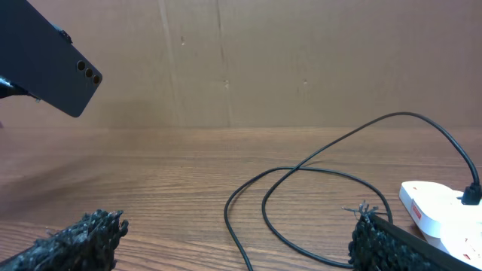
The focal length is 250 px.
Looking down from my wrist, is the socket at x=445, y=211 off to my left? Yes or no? no
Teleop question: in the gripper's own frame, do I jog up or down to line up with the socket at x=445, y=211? down
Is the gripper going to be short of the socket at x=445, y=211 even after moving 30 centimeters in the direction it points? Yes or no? no
